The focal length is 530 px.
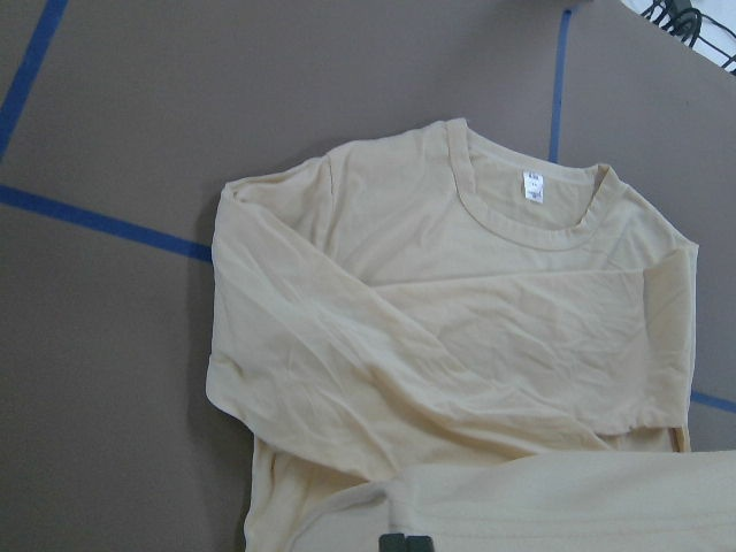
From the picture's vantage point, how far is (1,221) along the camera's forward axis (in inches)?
11.52

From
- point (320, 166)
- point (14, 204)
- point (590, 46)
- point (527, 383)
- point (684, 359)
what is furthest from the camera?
point (590, 46)

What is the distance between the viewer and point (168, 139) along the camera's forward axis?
0.34 m

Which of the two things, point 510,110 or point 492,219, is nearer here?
point 492,219

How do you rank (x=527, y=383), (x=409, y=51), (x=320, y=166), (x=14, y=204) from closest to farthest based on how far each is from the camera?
1. (x=14, y=204)
2. (x=320, y=166)
3. (x=527, y=383)
4. (x=409, y=51)

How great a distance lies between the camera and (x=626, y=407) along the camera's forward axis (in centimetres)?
45.5

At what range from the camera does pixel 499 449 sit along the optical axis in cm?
39.5

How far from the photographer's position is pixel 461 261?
0.41 m

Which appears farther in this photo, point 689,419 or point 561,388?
point 689,419

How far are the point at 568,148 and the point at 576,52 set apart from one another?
11.2 cm

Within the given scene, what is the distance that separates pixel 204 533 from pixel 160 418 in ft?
0.23

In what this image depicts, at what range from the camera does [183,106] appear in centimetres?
35.1

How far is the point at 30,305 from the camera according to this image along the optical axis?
0.29 meters

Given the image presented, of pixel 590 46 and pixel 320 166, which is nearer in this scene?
pixel 320 166

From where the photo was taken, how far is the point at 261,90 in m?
0.38

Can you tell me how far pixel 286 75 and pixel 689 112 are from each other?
1.540 feet

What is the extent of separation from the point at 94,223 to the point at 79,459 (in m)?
0.13

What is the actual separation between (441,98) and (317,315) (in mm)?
221

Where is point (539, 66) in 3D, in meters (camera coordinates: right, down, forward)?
(0.162, -0.202, 0.507)

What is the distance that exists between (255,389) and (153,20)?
252 millimetres

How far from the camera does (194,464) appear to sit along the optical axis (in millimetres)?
311

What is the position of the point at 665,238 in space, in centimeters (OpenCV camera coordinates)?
(28.9, -3.9, 52.1)

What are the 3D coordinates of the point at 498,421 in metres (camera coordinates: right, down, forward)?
(0.096, 0.106, 0.397)
